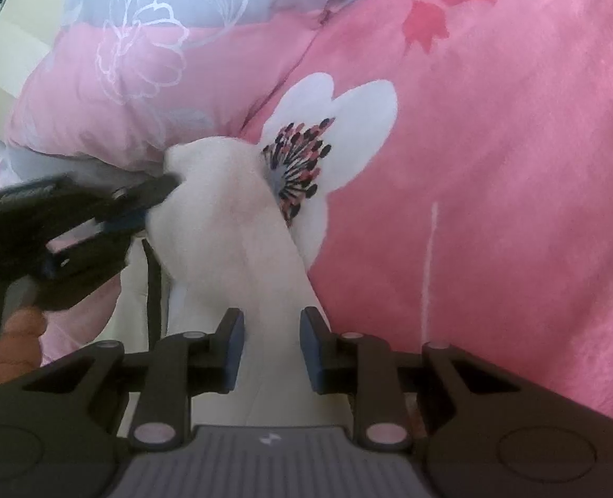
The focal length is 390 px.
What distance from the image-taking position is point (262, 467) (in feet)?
0.17

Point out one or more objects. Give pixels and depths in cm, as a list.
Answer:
- pink bedspread (526, 167): 11.7 cm
- pale cabinet (6, 61): 151.2 cm

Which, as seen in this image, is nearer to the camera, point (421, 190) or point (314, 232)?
point (421, 190)

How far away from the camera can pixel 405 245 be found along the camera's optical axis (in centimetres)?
14.7

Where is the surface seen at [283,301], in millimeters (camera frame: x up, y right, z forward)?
(-20, -9, 147)

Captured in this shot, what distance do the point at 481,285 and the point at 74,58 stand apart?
14.40 inches

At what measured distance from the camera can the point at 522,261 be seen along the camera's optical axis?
10.6 cm

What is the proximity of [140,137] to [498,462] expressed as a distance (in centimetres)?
37.5

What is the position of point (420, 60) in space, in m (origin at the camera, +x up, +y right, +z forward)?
(0.101, 0.063, 0.190)

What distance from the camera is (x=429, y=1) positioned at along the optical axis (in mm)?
206

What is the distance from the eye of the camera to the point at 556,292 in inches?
3.66

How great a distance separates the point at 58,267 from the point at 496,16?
28.2 centimetres

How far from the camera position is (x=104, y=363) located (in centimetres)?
7.6

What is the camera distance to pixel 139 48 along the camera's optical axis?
0.883 feet

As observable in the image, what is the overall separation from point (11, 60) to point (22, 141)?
6.469 feet

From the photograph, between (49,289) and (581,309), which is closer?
(581,309)

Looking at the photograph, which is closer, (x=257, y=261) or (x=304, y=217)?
(x=257, y=261)

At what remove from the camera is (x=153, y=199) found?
0.617 feet
